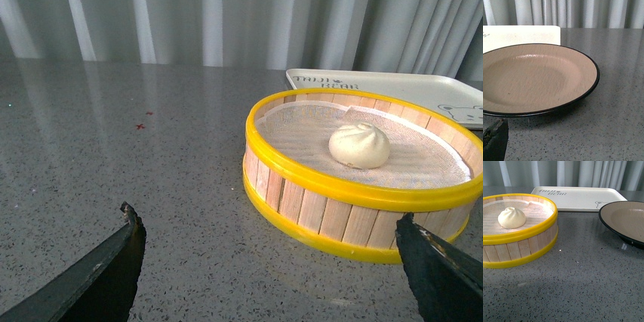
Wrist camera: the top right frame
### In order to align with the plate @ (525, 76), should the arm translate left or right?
Left.

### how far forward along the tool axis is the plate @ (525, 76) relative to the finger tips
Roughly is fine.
9 inches.

